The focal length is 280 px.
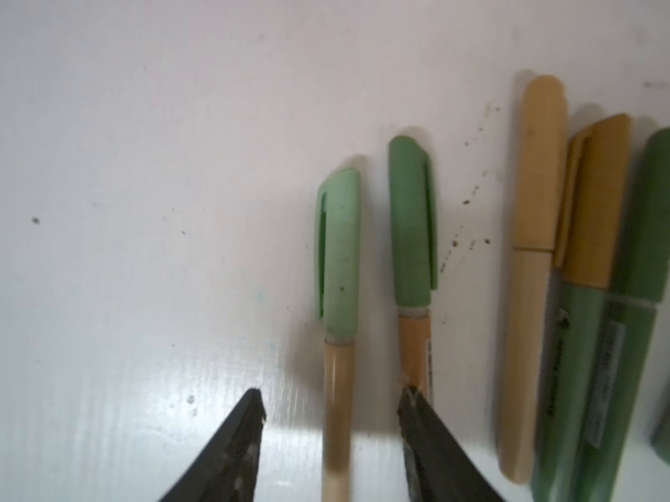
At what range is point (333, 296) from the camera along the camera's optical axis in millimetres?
102

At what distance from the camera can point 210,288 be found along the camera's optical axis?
0.373 ft

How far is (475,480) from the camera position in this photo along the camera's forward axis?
6.1 cm

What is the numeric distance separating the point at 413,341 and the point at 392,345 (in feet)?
0.037

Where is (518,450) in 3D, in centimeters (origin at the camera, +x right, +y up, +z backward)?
(6.9, -7.0, -10.8)

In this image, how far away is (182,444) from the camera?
0.379ft

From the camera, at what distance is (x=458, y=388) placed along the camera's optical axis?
11.4cm

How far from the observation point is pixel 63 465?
0.116 m

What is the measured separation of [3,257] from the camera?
11.5 centimetres

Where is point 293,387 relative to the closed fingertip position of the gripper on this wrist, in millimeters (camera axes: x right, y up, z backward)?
(-15, -3, -19)

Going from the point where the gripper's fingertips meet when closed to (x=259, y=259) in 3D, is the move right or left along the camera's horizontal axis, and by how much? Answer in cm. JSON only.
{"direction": "left", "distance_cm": 2.8}

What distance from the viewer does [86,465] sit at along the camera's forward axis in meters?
0.116

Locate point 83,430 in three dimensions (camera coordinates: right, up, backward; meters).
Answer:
(-0.103, -0.069, -0.116)

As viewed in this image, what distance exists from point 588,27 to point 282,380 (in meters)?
0.178

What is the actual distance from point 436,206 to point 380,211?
22 mm

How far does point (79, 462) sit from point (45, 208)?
98mm

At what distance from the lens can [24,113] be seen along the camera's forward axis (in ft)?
0.373

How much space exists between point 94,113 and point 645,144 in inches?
8.62

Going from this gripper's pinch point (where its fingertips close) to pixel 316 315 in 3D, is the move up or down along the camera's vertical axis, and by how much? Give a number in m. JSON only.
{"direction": "up", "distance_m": 0.024}

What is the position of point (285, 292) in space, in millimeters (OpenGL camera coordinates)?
(-20, -15, -114)

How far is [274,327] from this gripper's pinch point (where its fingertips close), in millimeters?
35

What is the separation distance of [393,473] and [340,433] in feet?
0.103
